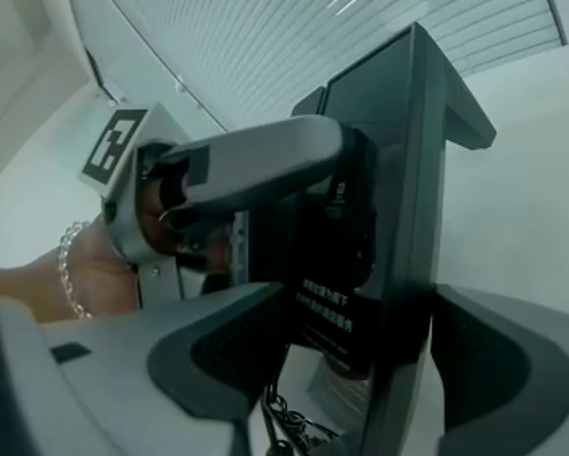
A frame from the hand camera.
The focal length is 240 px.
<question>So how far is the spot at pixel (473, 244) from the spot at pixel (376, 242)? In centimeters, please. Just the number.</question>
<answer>11.7</answer>
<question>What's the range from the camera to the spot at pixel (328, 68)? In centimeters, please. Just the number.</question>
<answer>43.2</answer>
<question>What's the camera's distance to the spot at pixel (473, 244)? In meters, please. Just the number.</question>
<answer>0.152</answer>
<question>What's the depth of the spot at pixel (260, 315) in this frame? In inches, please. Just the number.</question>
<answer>4.3</answer>
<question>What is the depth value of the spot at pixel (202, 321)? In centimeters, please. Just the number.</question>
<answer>8.4</answer>
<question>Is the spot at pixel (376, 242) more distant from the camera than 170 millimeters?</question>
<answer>nope</answer>
